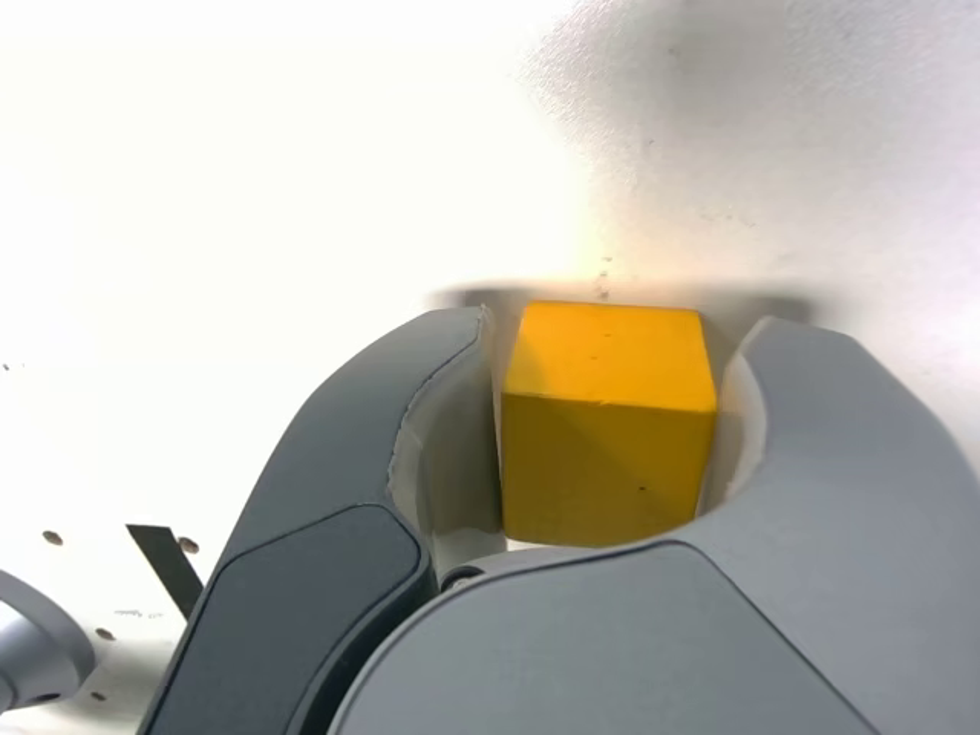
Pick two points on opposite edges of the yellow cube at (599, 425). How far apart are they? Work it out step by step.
Actual size ≈ 3.9 cm
Edges: (501, 419), (712, 432)
Size in the image = √((712 - 501)² + (432 - 419)²) = 211 px
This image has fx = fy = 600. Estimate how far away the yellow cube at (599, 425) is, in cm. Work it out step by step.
Depth = focal length · actual size / size in the image = 600 · 3.9 / 211 = 11.1 cm
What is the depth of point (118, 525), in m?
0.229
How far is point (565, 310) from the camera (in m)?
0.139
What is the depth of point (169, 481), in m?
0.209
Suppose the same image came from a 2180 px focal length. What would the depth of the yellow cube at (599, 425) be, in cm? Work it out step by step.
Depth = focal length · actual size / size in the image = 2180 · 3.9 / 211 = 40.3 cm
